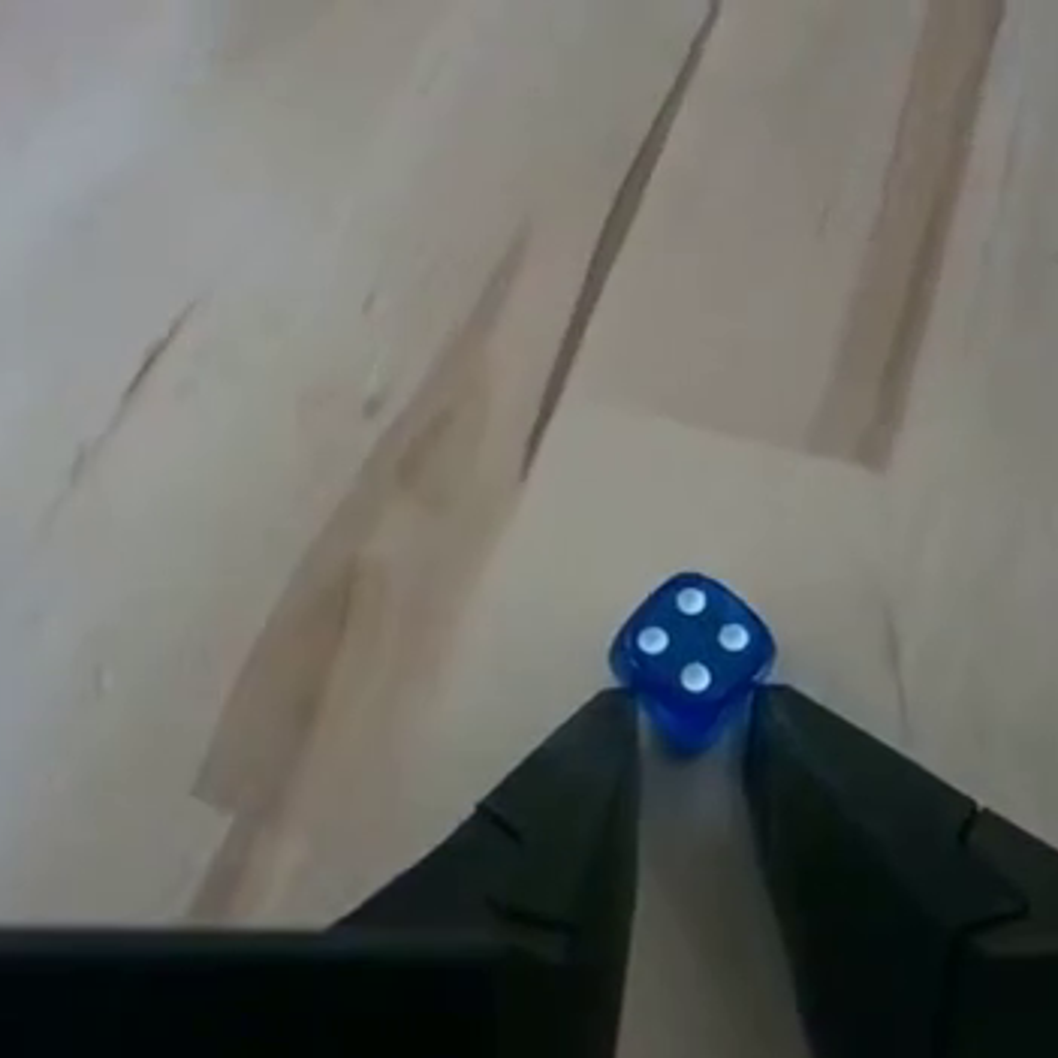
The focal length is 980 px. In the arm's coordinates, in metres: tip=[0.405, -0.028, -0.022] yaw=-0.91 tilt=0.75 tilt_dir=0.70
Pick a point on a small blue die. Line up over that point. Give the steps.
Small blue die: pixel (691, 655)
Where the gripper would land: (701, 721)
Offset right in the image ≈ -0.001 m
Offset up in the image ≈ 0.005 m
Image right, in the arm's axes = (cos(yaw), sin(yaw)) = (cos(-0.91), sin(-0.91)) = (0.614, -0.790)
Image up, in the arm's axes = (-sin(yaw), cos(yaw)) = (0.790, 0.614)
Move = offset right × image right + offset up × image up = -0.001 × (0.614, -0.790) + 0.005 × (0.790, 0.614) = (0.003, 0.004) m
Goal = tip + move = (0.405, -0.028) + (0.003, 0.004) = (0.408, -0.024) m
Length of the move = √(0.003² + 0.004²) = 0.005 m
Already lined up (within 0.02 m)? 0.005 < 0.02, so yes
